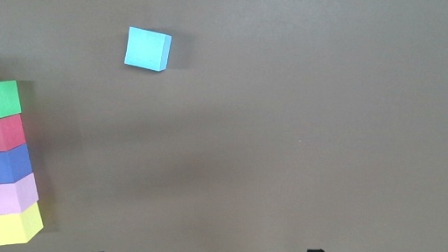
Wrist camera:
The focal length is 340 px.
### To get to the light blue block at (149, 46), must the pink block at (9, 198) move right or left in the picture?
Right

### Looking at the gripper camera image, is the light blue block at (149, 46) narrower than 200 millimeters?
Yes

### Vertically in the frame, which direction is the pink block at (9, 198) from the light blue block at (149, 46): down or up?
Down

